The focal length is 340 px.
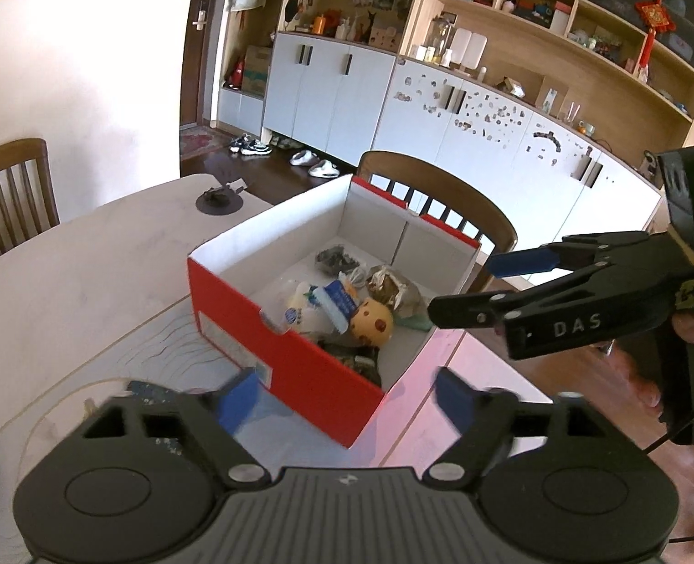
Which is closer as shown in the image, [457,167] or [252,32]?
[457,167]

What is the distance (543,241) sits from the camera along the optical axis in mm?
1673

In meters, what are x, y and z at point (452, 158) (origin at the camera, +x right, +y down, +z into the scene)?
(0.589, -0.692, 1.766)

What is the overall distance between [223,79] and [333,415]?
10.063 feet

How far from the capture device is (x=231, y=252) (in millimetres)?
332

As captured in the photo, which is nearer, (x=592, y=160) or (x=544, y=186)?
(x=592, y=160)

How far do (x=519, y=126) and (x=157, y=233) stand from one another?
1709 mm

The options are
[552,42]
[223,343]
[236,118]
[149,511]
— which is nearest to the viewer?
[149,511]

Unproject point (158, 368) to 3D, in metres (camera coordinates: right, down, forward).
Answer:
(-0.193, 0.087, 0.304)

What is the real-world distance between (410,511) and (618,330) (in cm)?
11.4

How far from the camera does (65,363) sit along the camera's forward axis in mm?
268

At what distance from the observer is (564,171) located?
1.43 m

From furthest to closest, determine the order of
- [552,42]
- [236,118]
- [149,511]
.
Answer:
[236,118]
[552,42]
[149,511]

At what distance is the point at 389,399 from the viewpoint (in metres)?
0.34

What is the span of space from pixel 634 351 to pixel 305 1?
9.143 ft

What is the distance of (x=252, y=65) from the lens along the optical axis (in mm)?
2204

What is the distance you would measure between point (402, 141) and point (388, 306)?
1.74m

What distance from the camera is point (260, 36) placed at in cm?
213.5

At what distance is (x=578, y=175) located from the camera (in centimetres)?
139.4

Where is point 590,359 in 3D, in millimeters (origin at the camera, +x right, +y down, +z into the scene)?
(1443, 448, 1609)

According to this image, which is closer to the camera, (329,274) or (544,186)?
(329,274)

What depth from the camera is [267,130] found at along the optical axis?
247.5 centimetres

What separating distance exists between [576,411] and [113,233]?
561 millimetres
